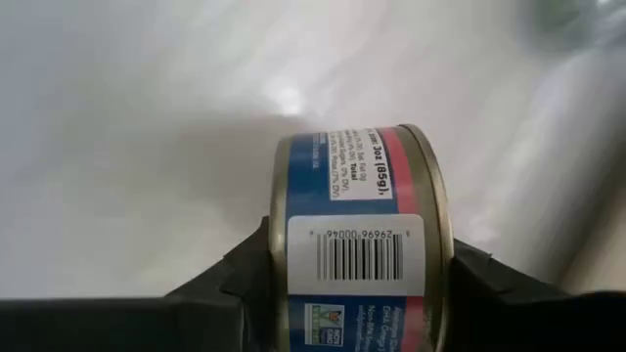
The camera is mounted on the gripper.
How much distance separates the camera from the spot at pixel (x=177, y=218)? Report lengths in cm. Number only. 15.2
Estimate the camera's range to the spot at pixel (x=97, y=275). Report lengths in cm. Number only. 14.3
From where this photo was taken, how far away is the spot at pixel (x=460, y=187)? Report lengths in cm. Number only. 22.3
Which has the larger depth value, the spot at pixel (x=183, y=31) or the spot at pixel (x=571, y=51)? spot at pixel (x=571, y=51)
Estimate how far from the lens the spot at pixel (x=235, y=121) is. Report lengths in cm. Number only. 15.3
how far away is the spot at pixel (x=235, y=121) from the spot at pixel (x=571, y=51)
Report lengths in cm. Number only. 26.2
